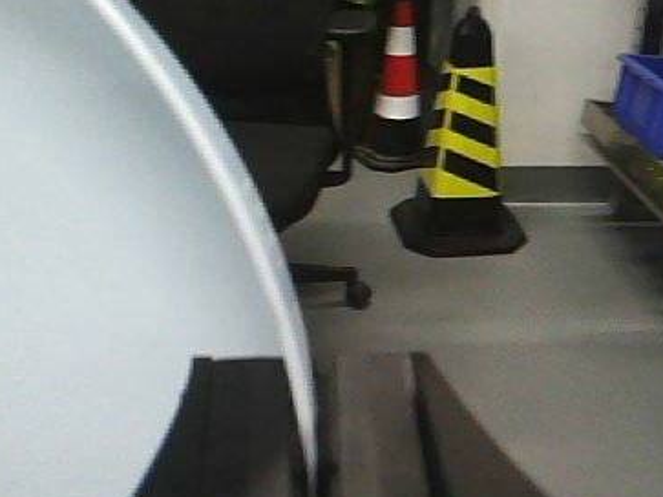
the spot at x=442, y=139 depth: 226.4 cm
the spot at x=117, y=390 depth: 15.1 cm
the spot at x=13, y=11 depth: 13.4 cm
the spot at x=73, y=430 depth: 15.4 cm
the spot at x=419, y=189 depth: 242.6 cm
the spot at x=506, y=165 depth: 253.4 cm
